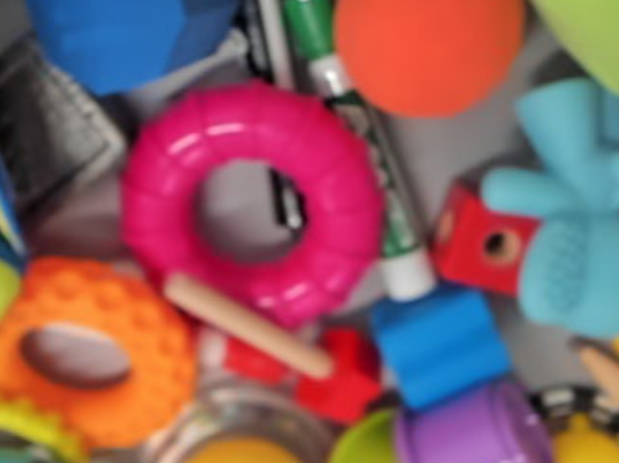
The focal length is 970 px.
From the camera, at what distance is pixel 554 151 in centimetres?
33.7

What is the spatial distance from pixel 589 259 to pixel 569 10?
0.293ft

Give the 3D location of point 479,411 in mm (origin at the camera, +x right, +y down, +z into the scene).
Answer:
(60, 64, 348)

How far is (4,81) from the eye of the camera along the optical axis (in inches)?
12.74

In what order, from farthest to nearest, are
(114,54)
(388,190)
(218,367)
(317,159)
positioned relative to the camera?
(218,367) → (388,190) → (317,159) → (114,54)

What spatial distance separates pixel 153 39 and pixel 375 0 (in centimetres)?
7.1

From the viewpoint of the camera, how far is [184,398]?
360 millimetres

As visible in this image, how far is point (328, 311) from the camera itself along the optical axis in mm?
360

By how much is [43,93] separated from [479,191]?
0.160 meters

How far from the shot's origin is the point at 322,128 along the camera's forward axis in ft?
1.080

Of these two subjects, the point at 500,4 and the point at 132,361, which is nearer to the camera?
the point at 500,4

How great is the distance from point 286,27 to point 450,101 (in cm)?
6.5

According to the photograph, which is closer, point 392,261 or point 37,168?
point 37,168

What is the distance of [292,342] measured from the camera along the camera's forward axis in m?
0.357

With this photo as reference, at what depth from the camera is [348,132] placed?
1.097 feet

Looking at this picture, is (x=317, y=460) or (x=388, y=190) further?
(x=317, y=460)

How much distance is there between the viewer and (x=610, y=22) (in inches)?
10.88

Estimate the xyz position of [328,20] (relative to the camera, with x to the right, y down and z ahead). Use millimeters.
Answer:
(6, -72, 341)

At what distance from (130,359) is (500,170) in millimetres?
147

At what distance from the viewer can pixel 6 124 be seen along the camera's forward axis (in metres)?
0.327

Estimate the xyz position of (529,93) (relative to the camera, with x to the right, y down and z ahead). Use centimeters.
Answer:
(8.0, -5.0, 36.5)

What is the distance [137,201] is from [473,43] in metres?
0.124

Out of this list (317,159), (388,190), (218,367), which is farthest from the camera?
(218,367)
